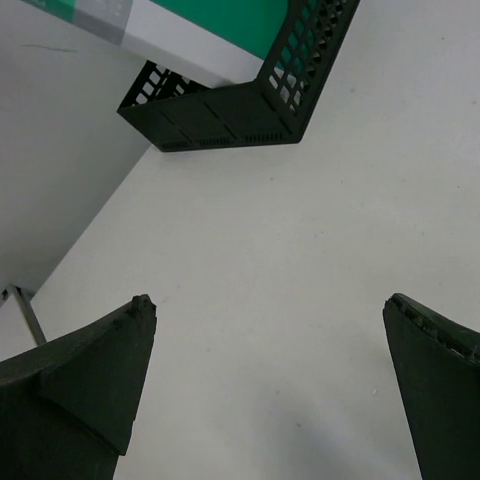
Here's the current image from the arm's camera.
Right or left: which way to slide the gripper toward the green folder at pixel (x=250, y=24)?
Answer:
Left
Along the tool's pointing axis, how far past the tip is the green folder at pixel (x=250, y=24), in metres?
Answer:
About 0.337 m
